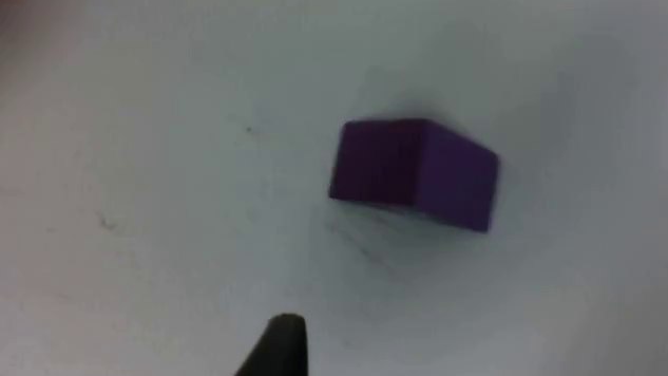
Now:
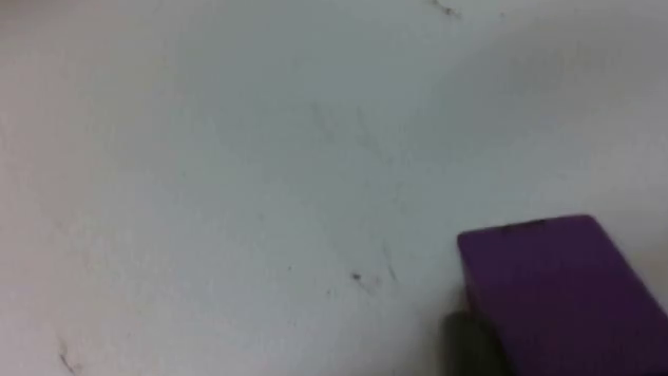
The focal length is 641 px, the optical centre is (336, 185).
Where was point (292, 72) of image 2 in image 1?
[183, 26]
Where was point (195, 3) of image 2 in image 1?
[112, 4]
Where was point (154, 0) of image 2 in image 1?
[87, 9]
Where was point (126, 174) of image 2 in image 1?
[105, 114]
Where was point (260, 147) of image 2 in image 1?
[177, 75]
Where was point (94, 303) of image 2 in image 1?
[112, 188]
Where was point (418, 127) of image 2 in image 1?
[265, 36]
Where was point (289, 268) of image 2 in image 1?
[216, 136]
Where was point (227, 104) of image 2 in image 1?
[150, 56]
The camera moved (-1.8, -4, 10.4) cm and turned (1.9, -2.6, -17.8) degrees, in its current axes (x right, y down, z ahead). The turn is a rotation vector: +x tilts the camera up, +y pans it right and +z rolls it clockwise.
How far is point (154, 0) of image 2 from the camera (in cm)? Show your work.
Same point in image 1: (87, 9)
Lens distortion: small
Corrected for the turn = (87, 9) rotated by (-1.9, 2.6, 17.8) degrees = (182, -28)
Shift in x = 182 − 154 = 28 px
Pixels from centre = 182 − 336 = -154 px
Depth = (focal length × move right − pixels from centre × move ahead) ÷ shift = (641 × (-1.8) − (-154) × 10.4) ÷ 28 = (-1153.8 − (-1601.6)) ÷ 28 = 447.8 ÷ 28 = 16.0 cm
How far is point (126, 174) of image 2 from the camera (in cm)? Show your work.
Same point in image 1: (105, 114)
Lens distortion: small
Corrected for the turn = (105, 114) rotated by (-1.9, 2.6, 17.8) degrees = (167, 75)
Shift in y = 75 − 174 = -99 px
Pixels from centre = 75 − 185 = -110 px
Depth = (focal length × move down − pixels from centre × move ahead) ÷ shift = (641 × (-4) − (-110) × 10.4) ÷ (-99) = (-2564 − (-1144)) ÷ (-99) = -1420 ÷ (-99) = 14.3 cm
